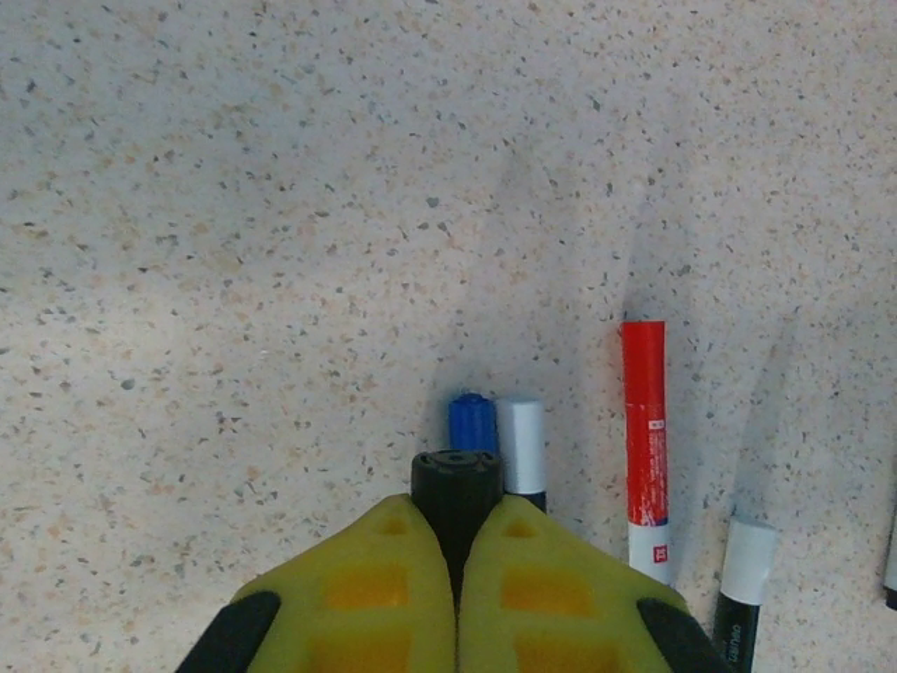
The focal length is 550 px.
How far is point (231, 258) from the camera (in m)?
0.166
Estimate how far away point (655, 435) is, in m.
0.200
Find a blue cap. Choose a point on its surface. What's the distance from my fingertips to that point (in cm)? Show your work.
Where the fingertips would meet: pixel (455, 536), depth ≈ 9.3 cm
Blue cap: pixel (471, 412), depth ≈ 17.6 cm
Ahead = object depth - fingertip depth = 17.6 - 9.3 = 8.3 cm
Right of the fingertips ≈ 0.6 cm
Down from the fingertips ≈ -0.9 cm
Distance = √(ahead² + right² + down²) = √(8.3² + 0.6² + (-0.9)²) = 8.4 cm
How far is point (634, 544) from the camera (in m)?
0.203
